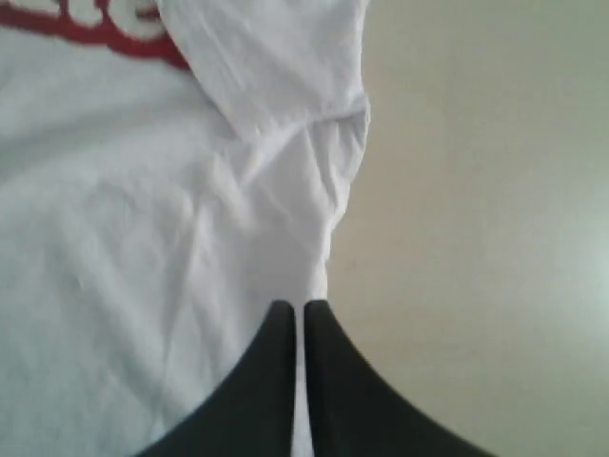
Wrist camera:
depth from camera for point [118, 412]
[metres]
Approx. 0.279 m.
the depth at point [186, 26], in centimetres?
Approx. 29.7 cm.
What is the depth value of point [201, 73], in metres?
Approx. 0.300 m.
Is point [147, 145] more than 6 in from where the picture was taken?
Yes.
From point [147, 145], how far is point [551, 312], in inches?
Approx. 14.0 in.
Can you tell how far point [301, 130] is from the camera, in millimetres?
Approx. 330 mm.
